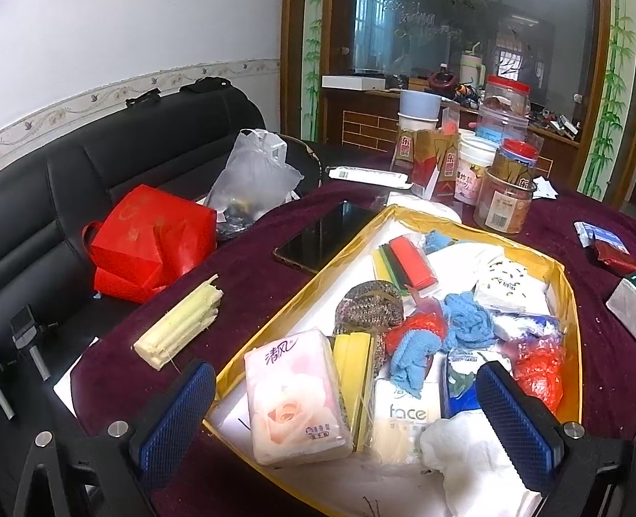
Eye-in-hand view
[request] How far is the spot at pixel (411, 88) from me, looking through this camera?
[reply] About 130.0 cm.
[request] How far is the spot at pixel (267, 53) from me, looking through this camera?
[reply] About 153.7 cm.
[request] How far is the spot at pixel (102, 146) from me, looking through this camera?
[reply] About 82.4 cm.
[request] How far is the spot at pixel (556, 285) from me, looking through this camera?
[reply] About 27.0 cm.
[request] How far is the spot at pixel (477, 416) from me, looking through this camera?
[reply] About 14.2 cm.
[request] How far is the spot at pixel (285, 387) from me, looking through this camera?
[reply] About 16.6 cm.
